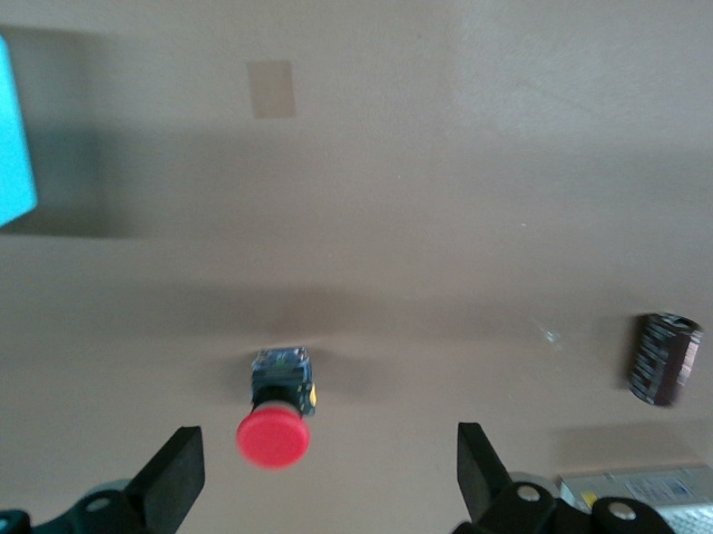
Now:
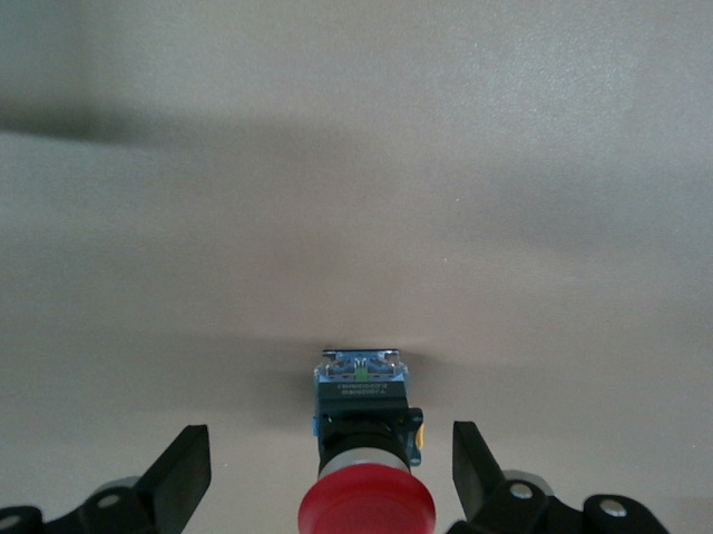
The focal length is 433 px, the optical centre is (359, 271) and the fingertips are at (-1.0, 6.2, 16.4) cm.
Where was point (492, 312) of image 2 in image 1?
[363, 319]
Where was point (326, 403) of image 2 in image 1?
[260, 381]
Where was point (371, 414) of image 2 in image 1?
[285, 385]
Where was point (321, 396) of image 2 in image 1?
[257, 377]
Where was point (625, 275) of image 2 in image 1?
[440, 291]
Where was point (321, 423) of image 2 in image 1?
[256, 392]
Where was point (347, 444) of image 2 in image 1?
[268, 401]
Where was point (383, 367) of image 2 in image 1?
[295, 359]
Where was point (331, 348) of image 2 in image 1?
[265, 348]
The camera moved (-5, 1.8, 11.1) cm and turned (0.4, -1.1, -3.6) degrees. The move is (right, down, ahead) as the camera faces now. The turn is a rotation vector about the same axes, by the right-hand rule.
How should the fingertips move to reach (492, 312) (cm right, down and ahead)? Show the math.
Match in image 1: (363, 319)
Lens distortion: small
Without the rotation = (363, 319) rotated by (-0.4, 1.1, 3.6) degrees = (368, 322)
Disparity in x = 368 - 492 = -124 px
Pixels from centre = 368 - 359 = 9 px
Depth = (focal length × move right - pixels from centre × move ahead) / disparity = (433 × (-5) - 9 × 11.1) / (-124) = (-2165 - 99.9) / (-124) = -2264.9 / (-124) = 18.3 cm
Right of the camera = (x - centre x) × depth / focal length = (492 - 359) × 18.3 / 433 = 5.6 cm
Down from the camera = (y - centre y) × depth / focal length = (312 - 271) × 18.3 / 433 = 1.7 cm
From the fingertips = (right, down, depth) - fingertips = (5.6, 1.7, 18.3) - (-1.0, 6.2, 16.4) = (6.6, -4.5, 1.9) cm
Between the fingers? no
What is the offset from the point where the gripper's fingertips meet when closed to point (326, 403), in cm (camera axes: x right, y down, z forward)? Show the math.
Match in image 1: (260, 381)
Lens distortion: small
Without the rotation = (260, 381) rotated by (-0.4, 1.1, 3.6) degrees = (262, 378)
Disparity in x = 262 - 326 = -64 px
Pixels from centre = 262 - 359 = -97 px
Depth = (focal length × move right - pixels from centre × move ahead) / disparity = (433 × (-5) - (-97) × 11.1) / (-64) = (-2165 - (-1076.7)) / (-64) = -1088.3 / (-64) = 17.0 cm
Right of the camera = (x - centre x) × depth / focal length = (326 - 359) × 17.0 / 433 = -1.3 cm
Down from the camera = (y - centre y) × depth / focal length = (403 - 271) × 17.0 / 433 = 5.2 cm
From the fingertips = (right, down, depth) - fingertips = (-1.3, 5.2, 17.0) - (-1.0, 6.2, 16.4) = (-0.3, -1.0, 0.6) cm
Between the fingers? maybe
